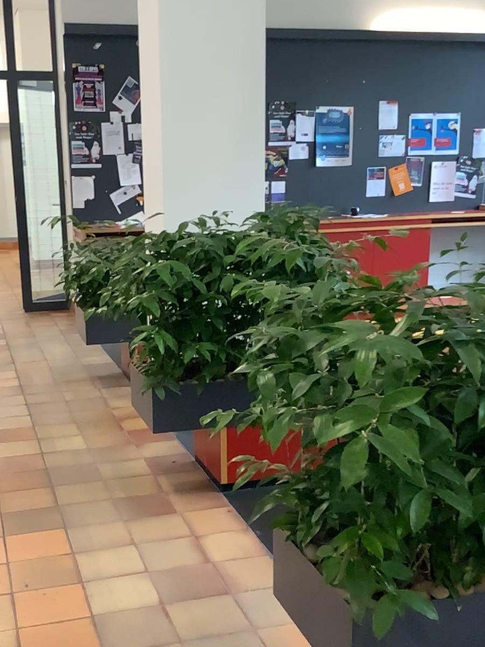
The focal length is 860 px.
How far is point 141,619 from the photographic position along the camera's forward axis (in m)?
2.84

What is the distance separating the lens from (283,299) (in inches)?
79.0

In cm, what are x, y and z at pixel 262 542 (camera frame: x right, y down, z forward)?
(8, 87, 340)

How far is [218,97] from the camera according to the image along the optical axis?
4.65 metres

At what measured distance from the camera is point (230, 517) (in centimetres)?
363

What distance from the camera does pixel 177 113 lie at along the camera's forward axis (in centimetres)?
461

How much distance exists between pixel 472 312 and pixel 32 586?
1.93 m

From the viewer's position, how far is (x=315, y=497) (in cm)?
197

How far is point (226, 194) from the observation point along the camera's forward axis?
4740 millimetres

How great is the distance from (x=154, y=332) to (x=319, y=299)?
1.78m

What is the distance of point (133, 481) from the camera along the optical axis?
13.4 ft

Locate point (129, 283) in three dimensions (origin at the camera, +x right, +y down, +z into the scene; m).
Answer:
(-0.52, -0.18, 3.93)

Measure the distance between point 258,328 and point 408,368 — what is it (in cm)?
49

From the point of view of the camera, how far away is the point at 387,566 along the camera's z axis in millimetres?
1847

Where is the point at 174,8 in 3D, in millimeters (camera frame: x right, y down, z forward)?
(-357, -1628, 4512)
